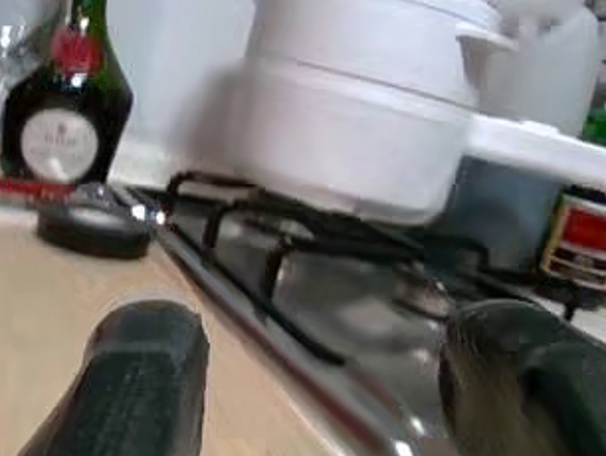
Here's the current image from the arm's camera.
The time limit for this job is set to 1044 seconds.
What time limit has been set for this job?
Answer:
The time limit is 1044 seconds.
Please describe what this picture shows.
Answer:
The picture shows a kitchen scene viewed from between two dark gripper fingers, with a white pot on a gas stove and a dark bottle beside it on the left.
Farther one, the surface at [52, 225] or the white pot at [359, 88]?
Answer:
white pot at [359, 88]
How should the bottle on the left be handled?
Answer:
It should be gripped firmly around its body and kept upright.
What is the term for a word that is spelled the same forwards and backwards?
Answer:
A palindrome
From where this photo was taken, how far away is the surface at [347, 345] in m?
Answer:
0.383
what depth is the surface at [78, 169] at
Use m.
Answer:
0.618
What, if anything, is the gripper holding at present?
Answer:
The gripper does not appear to be holding anything between its fingers.
